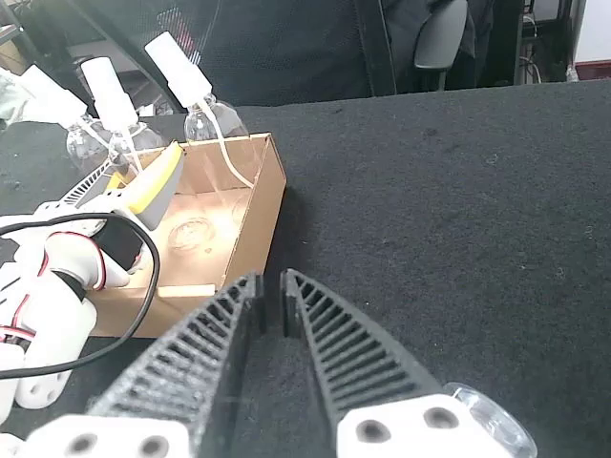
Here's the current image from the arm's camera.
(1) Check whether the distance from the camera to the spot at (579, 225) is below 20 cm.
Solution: No.
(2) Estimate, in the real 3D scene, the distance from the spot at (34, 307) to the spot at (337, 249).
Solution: 18.3 cm.
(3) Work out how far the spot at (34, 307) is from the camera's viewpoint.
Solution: 21.0 cm.
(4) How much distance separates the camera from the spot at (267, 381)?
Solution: 24.4 cm.
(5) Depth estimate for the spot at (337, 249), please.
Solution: 30.8 cm.
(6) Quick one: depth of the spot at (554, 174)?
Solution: 31.0 cm.
